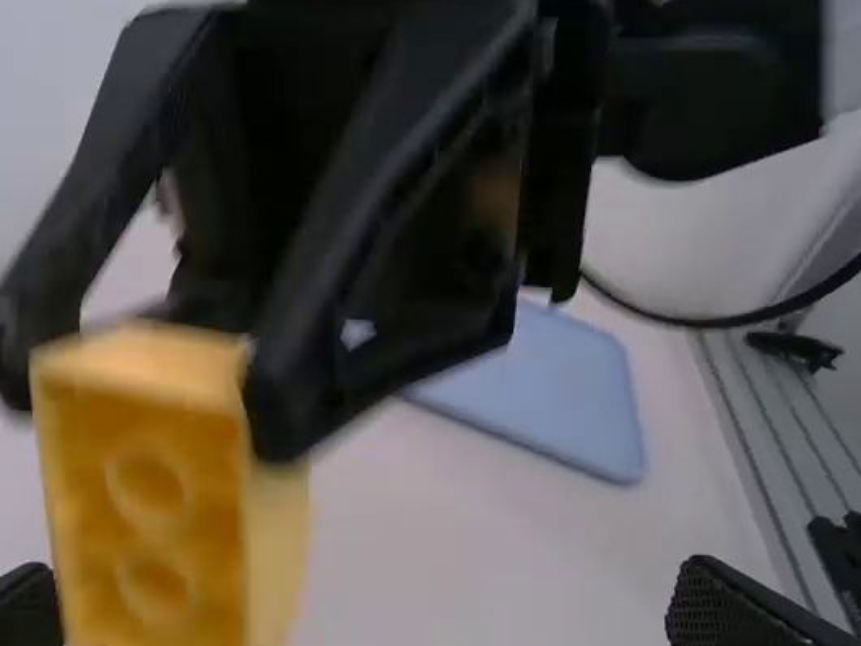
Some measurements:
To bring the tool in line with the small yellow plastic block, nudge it left.
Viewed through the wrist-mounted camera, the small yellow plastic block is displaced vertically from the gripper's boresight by 2.4cm up.
